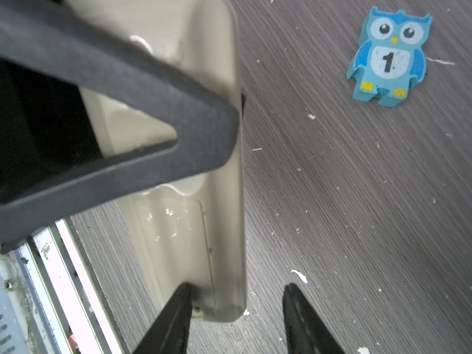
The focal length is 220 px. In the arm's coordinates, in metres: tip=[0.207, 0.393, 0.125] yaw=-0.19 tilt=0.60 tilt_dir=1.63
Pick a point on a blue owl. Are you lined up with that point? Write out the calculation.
Blue owl: pixel (387, 66)
Spot straight below the gripper: (235, 294)
Gap right in the picture ≈ 0.111 m
Gap up in the picture ≈ 0.136 m
Picture right, in the arm's axes = (cos(yaw), sin(yaw)) = (cos(-0.19), sin(-0.19)) = (0.982, -0.189)
Picture up, in the arm's axes = (-sin(yaw), cos(yaw)) = (0.189, 0.982)
Move = gap right × picture right + gap up × picture up = 0.111 × (0.982, -0.189) + 0.136 × (0.189, 0.982) = (0.135, 0.113) m
New position = tip + move = (0.207, 0.393) + (0.135, 0.113) = (0.342, 0.506) m
Distance to move = √(0.135² + 0.113²) = 0.176 m
Lined up (within 0.02 m)? 0.176 ≥ 0.02, so no
